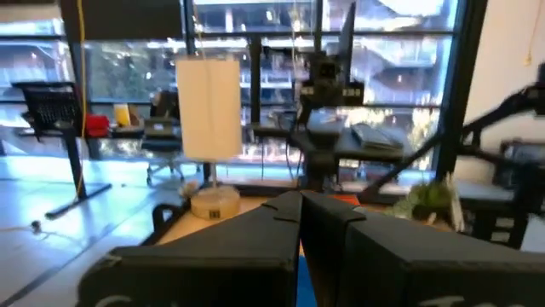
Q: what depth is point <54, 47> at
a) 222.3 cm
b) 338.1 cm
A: b)
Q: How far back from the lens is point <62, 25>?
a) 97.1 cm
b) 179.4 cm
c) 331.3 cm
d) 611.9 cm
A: c)
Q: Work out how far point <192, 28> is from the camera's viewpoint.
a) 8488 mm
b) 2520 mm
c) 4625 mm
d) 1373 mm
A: b)
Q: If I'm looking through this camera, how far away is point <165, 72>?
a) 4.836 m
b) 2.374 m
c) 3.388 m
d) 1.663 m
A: c)
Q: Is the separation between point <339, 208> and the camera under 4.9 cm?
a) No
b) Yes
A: a)
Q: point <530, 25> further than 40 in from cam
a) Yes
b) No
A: a)
